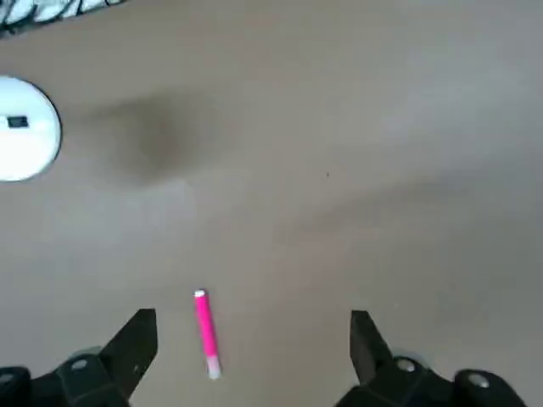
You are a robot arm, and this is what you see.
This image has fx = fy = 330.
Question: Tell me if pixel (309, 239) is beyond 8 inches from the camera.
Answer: Yes.

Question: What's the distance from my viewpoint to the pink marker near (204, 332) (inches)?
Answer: 18.8 inches.

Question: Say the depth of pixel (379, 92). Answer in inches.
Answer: 17.8 inches.

